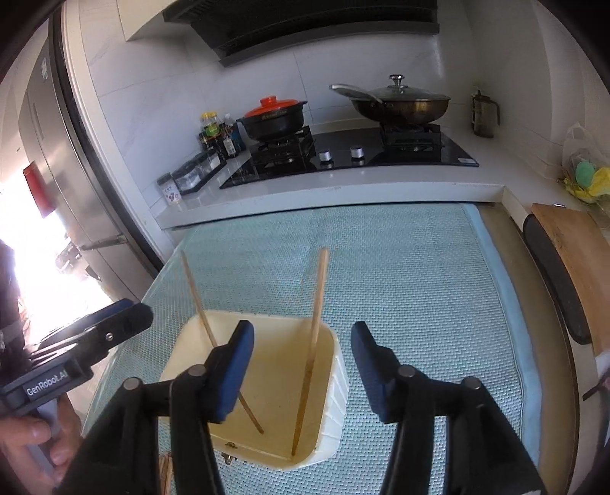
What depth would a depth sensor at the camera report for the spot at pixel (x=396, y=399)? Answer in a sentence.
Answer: The depth is 6.6 centimetres.
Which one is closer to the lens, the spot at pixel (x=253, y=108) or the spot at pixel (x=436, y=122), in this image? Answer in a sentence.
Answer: The spot at pixel (x=436, y=122) is in front.
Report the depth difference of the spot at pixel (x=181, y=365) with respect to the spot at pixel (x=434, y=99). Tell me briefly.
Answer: Something like -23.4 centimetres.
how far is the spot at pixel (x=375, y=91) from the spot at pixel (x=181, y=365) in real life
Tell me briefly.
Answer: 76.6 centimetres or so.
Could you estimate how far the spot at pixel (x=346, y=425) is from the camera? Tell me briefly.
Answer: Roughly 21.9 centimetres.
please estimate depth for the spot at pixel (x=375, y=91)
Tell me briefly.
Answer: Approximately 52.4 centimetres.
